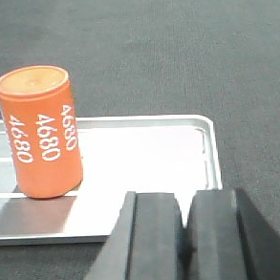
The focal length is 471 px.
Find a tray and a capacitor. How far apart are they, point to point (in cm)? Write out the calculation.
Tray: pixel (151, 166), depth ≈ 35.9 cm
Capacitor: pixel (40, 131), depth ≈ 30.1 cm
Offset in the image plane ≈ 7.4 cm
Depth offset = 35.9 - 30.1 = 5.8 cm
Total distance = sqrt(offset in the image plane^2 + depth offset^2) = sqrt(7.4^2 + 5.8^2) = 9.4 cm
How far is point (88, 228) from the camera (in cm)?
30.0
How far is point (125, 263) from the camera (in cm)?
8.6
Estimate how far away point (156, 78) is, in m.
0.504
